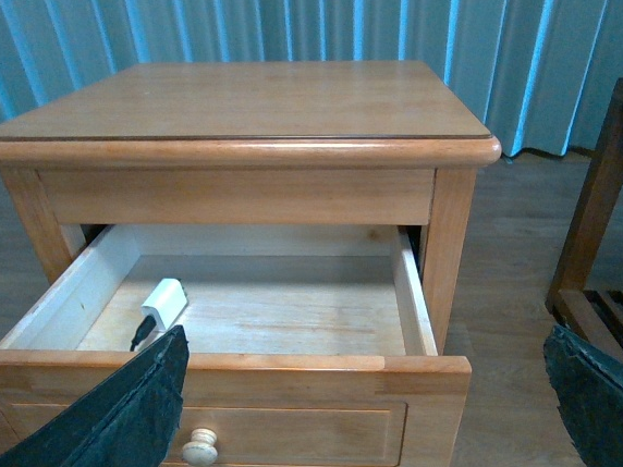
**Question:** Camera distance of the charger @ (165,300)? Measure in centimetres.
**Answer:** 45.0 cm.

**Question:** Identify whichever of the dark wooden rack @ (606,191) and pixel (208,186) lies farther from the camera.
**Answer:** The dark wooden rack @ (606,191) is more distant.

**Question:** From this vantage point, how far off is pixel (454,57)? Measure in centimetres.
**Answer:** Roughly 143.1 cm.

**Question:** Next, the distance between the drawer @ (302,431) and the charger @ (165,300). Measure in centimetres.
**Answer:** Around 21.5 cm.

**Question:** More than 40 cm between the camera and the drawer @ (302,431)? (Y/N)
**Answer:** N.

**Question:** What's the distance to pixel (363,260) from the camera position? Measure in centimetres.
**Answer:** 55.2 cm from the camera.

